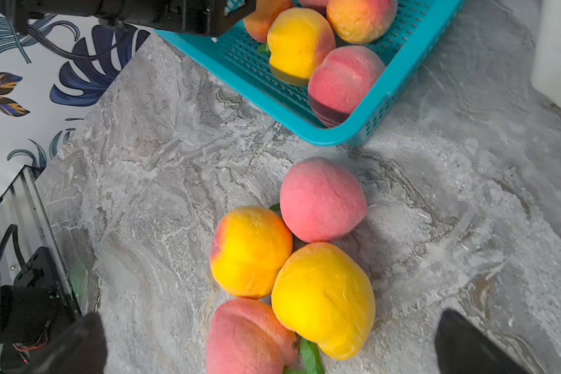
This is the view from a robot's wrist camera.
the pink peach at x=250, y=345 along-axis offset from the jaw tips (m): 0.11
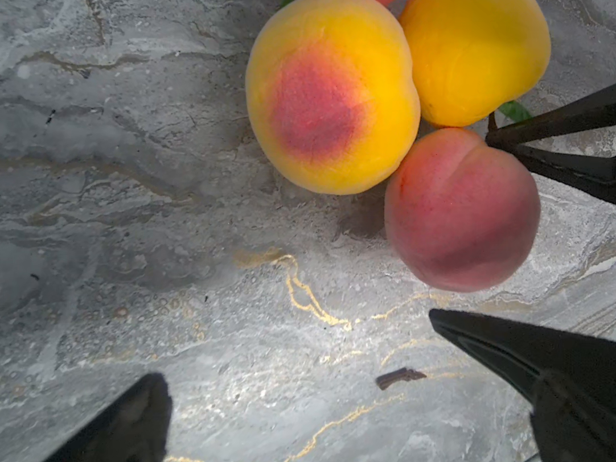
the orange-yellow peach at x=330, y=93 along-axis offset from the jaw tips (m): 0.08
